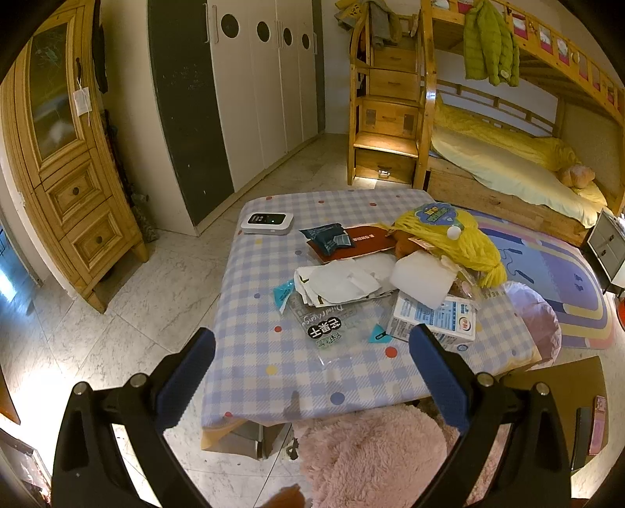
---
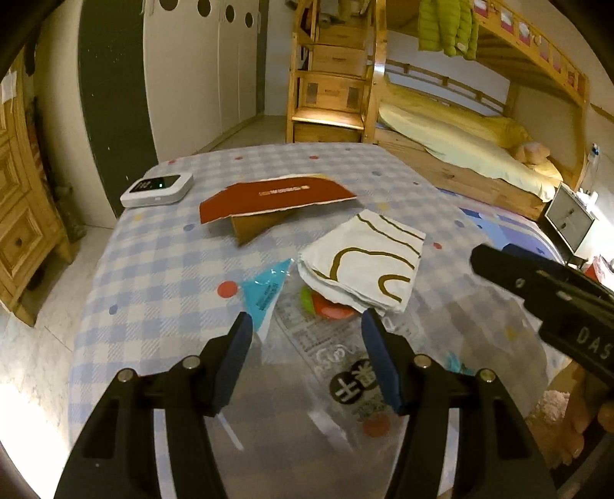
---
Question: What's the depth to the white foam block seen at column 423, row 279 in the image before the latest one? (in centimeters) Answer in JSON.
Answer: {"answer_cm": 25.5}

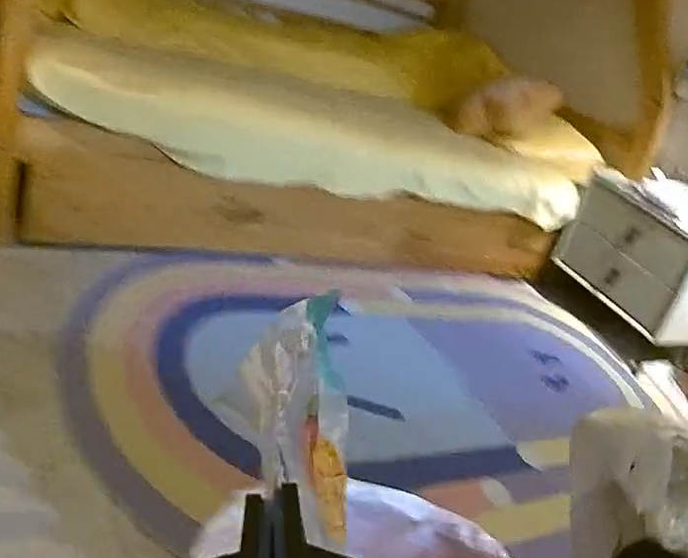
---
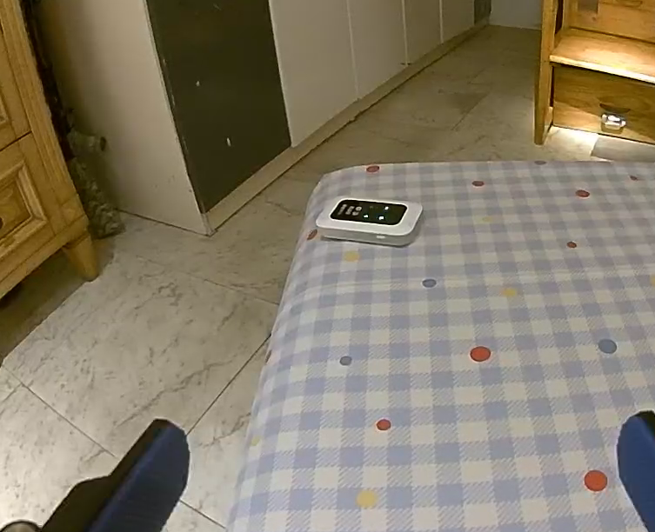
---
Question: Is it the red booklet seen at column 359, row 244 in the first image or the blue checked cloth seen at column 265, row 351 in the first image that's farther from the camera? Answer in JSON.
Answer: {"answer": "red booklet"}

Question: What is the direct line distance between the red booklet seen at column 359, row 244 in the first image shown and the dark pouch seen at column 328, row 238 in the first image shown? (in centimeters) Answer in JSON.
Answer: {"answer_cm": 6.2}

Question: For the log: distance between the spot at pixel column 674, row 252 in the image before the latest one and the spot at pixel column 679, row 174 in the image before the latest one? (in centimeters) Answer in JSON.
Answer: {"answer_cm": 50.3}

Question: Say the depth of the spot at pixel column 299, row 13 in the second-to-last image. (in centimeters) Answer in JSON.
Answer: {"answer_cm": 256.7}

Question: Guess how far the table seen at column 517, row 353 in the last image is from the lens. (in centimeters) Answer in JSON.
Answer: {"answer_cm": 36.6}

